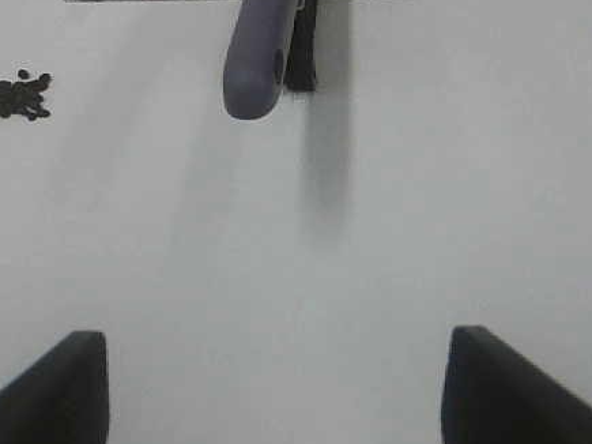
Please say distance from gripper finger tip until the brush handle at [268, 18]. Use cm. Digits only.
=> 25.6
